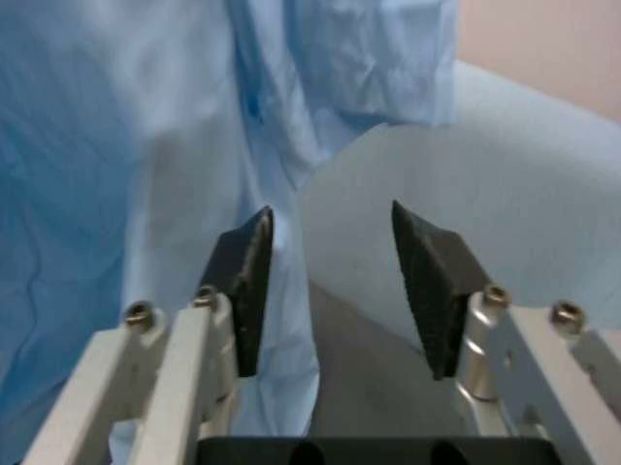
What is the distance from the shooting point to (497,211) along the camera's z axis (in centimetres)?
45.5

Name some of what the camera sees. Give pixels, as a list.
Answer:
- shirt (126, 164)

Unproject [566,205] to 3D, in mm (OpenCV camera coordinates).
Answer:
(339, -29, 410)

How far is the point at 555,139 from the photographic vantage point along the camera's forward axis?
0.412 meters

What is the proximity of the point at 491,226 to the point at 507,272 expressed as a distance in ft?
0.200

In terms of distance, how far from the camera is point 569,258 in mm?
424

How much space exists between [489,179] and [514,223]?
0.060 m

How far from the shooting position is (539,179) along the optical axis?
1.368 ft

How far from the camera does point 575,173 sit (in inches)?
15.71

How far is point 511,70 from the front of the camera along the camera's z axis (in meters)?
0.494

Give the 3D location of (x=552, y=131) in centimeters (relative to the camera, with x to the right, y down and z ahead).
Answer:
(32.7, -10.4, 41.7)

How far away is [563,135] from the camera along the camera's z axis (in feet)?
1.356

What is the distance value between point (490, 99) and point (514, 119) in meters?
0.039

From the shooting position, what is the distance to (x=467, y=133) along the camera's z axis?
17.54 inches

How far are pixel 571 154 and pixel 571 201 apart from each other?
0.045 meters
